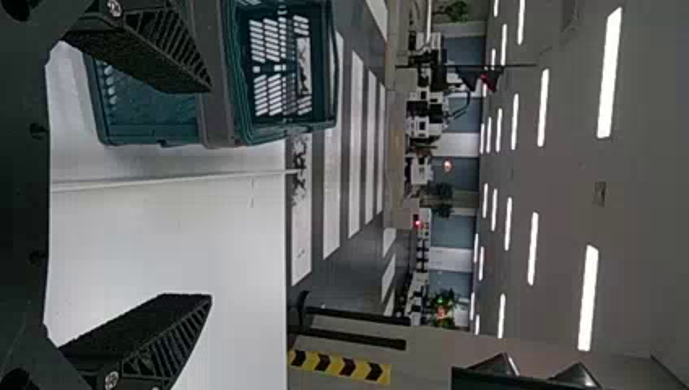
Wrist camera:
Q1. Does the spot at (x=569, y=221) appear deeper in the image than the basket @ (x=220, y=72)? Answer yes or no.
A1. yes

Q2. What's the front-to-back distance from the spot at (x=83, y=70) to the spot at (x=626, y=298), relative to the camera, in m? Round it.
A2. The gap is 2.7 m.

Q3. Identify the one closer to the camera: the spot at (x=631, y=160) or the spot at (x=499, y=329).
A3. Closer: the spot at (x=631, y=160)

